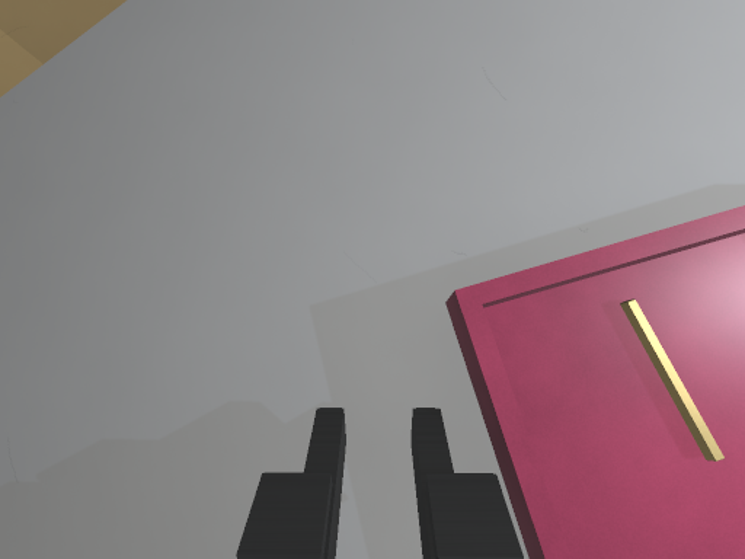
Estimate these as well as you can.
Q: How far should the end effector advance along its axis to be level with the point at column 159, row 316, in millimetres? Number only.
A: 53
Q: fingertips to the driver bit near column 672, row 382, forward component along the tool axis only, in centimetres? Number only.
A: 0.8
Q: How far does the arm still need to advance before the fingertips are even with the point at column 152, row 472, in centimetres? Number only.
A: 0.7
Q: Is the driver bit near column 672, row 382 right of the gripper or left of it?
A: right
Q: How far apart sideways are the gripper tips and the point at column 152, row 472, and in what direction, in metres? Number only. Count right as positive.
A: -0.109
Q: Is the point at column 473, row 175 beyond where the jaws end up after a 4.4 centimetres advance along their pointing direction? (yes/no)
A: Yes.
